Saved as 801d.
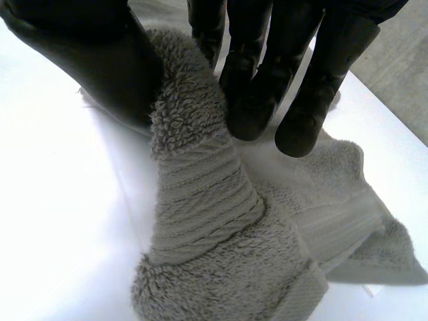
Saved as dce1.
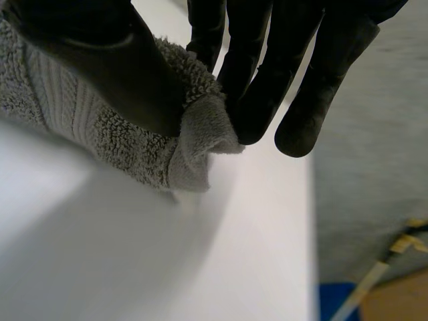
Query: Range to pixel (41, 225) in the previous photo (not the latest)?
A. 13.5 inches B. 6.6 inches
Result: B. 6.6 inches
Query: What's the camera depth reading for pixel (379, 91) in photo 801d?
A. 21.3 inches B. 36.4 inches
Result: A. 21.3 inches
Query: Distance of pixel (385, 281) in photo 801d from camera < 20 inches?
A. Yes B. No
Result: A. Yes
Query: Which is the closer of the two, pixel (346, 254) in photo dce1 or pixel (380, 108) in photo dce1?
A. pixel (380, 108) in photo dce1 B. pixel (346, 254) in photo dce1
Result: A. pixel (380, 108) in photo dce1
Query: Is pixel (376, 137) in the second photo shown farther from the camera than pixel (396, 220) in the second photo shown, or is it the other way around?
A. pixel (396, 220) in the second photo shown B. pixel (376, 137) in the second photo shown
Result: A. pixel (396, 220) in the second photo shown
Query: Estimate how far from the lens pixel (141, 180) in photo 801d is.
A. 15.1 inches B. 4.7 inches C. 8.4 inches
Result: C. 8.4 inches
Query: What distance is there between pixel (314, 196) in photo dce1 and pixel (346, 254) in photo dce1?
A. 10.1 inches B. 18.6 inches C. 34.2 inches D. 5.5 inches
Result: A. 10.1 inches
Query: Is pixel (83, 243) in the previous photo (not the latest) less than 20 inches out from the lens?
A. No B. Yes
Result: B. Yes
